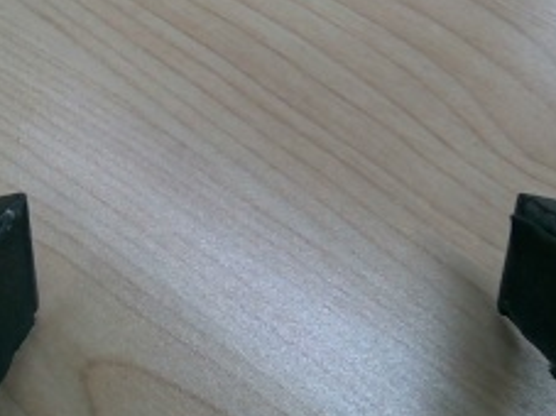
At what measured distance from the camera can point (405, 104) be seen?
131 mm

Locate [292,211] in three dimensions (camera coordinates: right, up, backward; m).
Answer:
(0.003, -0.001, -0.115)

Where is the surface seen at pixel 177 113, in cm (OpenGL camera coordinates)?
(-2.4, 2.2, -12.4)

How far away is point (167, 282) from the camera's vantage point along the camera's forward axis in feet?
0.346

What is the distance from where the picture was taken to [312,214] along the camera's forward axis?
11.5 centimetres

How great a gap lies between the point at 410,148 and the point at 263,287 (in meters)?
0.048

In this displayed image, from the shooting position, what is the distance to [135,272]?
4.17 inches

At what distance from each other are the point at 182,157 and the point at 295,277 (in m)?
0.037

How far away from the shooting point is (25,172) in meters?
0.113

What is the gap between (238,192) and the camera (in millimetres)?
116

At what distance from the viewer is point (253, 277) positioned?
0.354ft

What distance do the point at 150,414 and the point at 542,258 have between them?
6.9 centimetres

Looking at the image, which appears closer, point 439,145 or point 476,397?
point 476,397

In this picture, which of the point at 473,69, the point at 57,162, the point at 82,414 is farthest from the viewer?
the point at 473,69

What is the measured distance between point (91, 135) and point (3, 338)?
57 mm

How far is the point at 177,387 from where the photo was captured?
9.7cm

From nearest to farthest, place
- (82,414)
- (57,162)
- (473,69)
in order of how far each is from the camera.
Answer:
(82,414), (57,162), (473,69)

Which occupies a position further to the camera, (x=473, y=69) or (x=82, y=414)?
(x=473, y=69)

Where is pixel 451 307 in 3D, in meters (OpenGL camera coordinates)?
(0.033, -0.019, -0.109)

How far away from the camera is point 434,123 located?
129 millimetres

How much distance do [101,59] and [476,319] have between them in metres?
0.104

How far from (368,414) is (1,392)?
66 mm

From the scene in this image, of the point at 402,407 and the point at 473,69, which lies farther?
the point at 473,69
